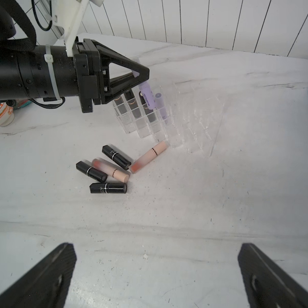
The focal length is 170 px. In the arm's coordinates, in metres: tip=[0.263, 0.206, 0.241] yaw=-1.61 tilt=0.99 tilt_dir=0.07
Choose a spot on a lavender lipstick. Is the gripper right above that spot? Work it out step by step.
Lavender lipstick: pixel (147, 94)
Going straight down, the gripper lands at: (180, 256)
Offset right in the image ≈ -0.038 m
Offset up in the image ≈ 0.241 m
Image right, in the arm's axes = (cos(yaw), sin(yaw)) = (cos(-1.61), sin(-1.61)) = (-0.039, -0.999)
Image up, in the arm's axes = (-sin(yaw), cos(yaw)) = (0.999, -0.039)
Move = offset right × image right + offset up × image up = -0.038 × (-0.039, -0.999) + 0.241 × (0.999, -0.039) = (0.242, 0.029) m
Goal = tip + move = (0.263, 0.206) + (0.242, 0.029) = (0.505, 0.235) m
Length of the move = √(0.242² + 0.029²) = 0.244 m
Lined up (within 0.02 m)? 0.244 ≥ 0.02, so no
